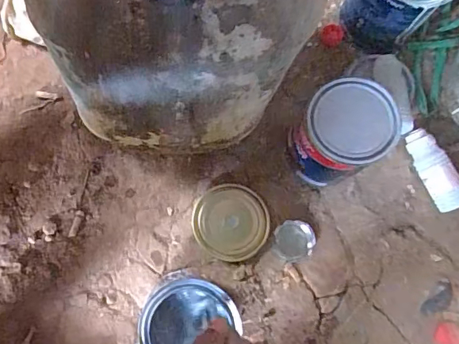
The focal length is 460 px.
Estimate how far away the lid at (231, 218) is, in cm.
62.1
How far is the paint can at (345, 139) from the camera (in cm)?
57.9
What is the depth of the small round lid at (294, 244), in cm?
61.7
